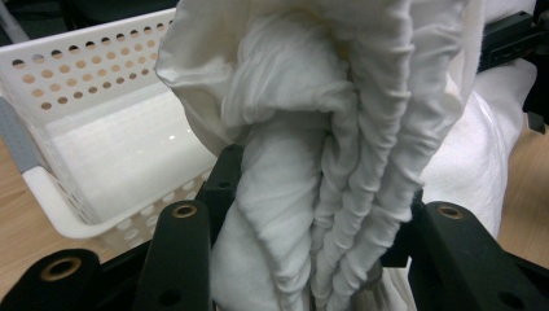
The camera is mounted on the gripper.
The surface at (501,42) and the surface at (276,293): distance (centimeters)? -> about 16.9 cm
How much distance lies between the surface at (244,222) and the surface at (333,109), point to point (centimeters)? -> about 3.6 cm
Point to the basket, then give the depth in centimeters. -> (97,130), 29.9 cm
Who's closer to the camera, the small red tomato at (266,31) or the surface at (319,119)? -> no small red tomato in view
